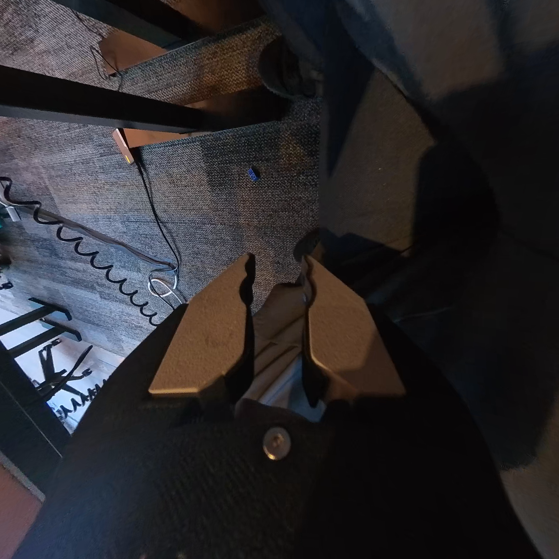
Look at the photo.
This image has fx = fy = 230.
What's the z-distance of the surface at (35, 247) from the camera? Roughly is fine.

~148 centimetres

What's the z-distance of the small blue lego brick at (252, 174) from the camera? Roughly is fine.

~68 centimetres

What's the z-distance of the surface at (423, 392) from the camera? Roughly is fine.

~6 centimetres

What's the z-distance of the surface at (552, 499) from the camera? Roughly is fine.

~9 centimetres

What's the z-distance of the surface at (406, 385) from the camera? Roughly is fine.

~6 centimetres

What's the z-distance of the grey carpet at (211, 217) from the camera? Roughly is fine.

~82 centimetres

